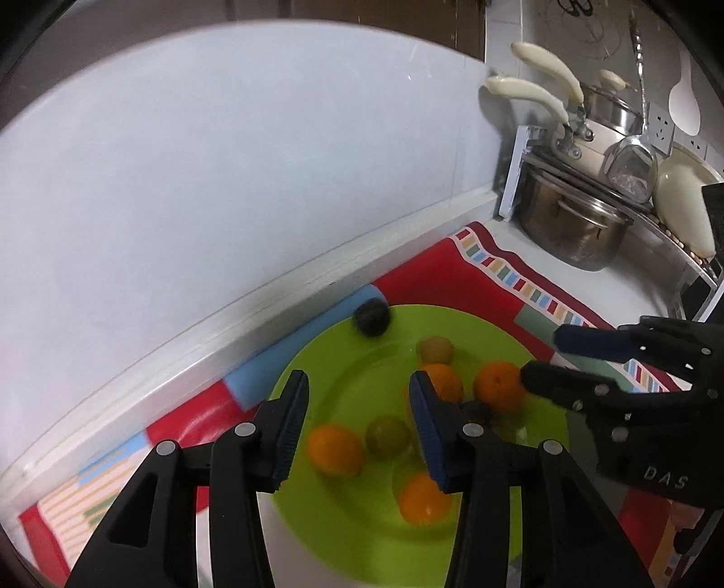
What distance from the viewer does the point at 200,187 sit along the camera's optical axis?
0.414 ft

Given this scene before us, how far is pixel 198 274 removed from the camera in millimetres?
154

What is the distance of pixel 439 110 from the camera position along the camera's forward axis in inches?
8.27

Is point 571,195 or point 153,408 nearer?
point 153,408

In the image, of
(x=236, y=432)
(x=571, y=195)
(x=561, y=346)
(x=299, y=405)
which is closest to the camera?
(x=236, y=432)

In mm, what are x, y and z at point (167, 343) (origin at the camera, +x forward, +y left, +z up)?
(160, 134, -26)

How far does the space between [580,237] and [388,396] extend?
1.091 feet

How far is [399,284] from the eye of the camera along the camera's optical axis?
0.854ft

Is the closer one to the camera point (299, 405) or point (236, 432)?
point (236, 432)

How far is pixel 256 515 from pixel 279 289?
173 millimetres

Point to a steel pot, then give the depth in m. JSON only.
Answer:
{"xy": [570, 226], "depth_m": 0.283}

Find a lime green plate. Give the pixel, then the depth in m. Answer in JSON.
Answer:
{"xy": [362, 533], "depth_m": 0.121}

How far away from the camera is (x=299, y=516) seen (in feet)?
0.41

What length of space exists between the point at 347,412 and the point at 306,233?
13.3cm

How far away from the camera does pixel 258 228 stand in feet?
0.55

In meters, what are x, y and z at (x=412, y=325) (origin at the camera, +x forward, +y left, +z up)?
(0.225, -0.044, -0.015)

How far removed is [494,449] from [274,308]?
0.18 m

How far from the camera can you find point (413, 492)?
0.408 ft

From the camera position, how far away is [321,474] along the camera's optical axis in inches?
5.83
